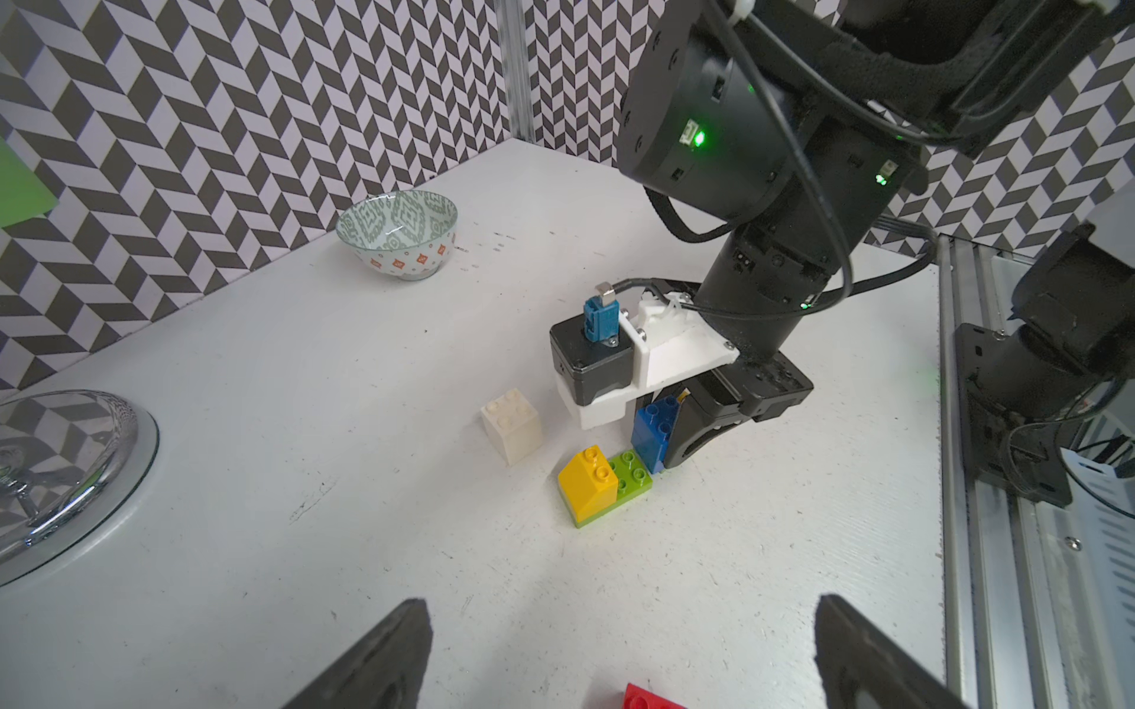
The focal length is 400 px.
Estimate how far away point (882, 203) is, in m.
0.174
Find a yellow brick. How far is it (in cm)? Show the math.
Location: (589, 483)
Edge pixels: (564, 498), (612, 470)
Size in the image = sqrt((612 - 564)**2 + (498 - 470)**2) = 56 px
True size ~ 3.8 cm
Depth = focal length * true size / size in the image = 400 * 3.8 / 56 = 27.1 cm
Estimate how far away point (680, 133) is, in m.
0.147
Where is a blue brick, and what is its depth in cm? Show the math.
Location: (656, 417)
Edge pixels: (643, 462), (660, 399)
Size in the image = sqrt((660 - 643)**2 + (462 - 399)**2) = 65 px
True size ~ 4.8 cm
Depth = focal length * true size / size in the image = 400 * 4.8 / 65 = 29.5 cm
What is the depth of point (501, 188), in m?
0.580
